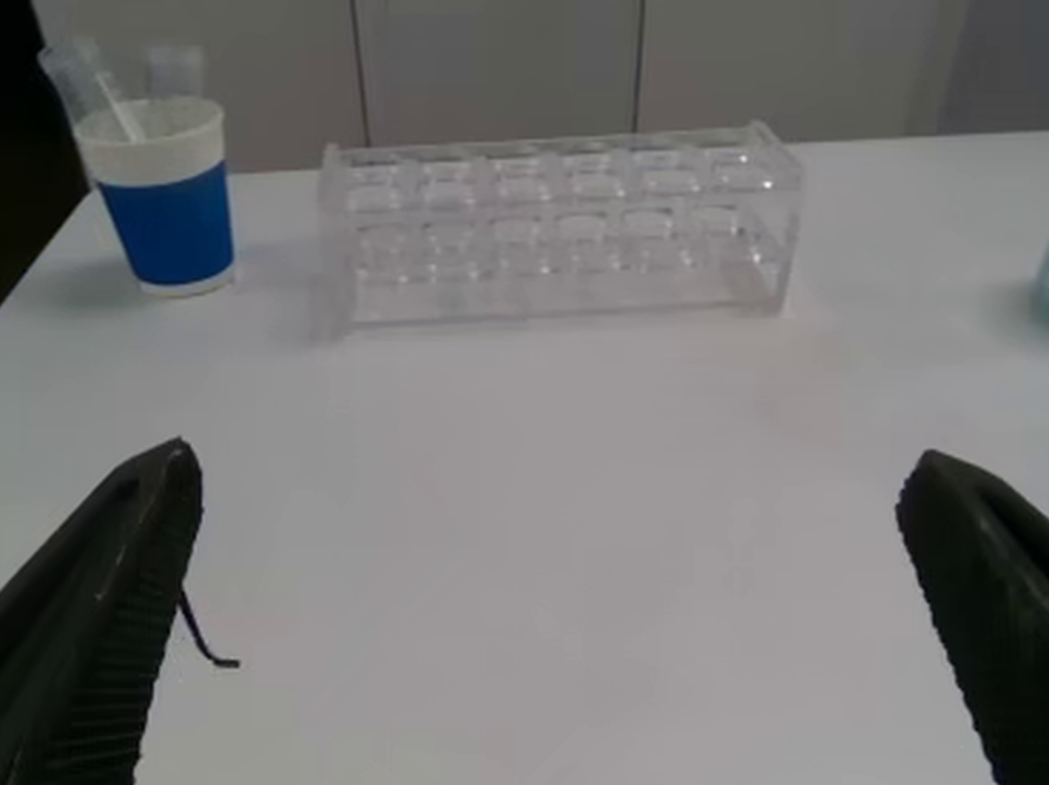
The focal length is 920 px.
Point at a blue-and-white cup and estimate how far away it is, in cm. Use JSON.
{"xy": [160, 174], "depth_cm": 47.4}
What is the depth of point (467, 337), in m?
0.47
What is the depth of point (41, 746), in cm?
7.5
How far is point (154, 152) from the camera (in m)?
0.47
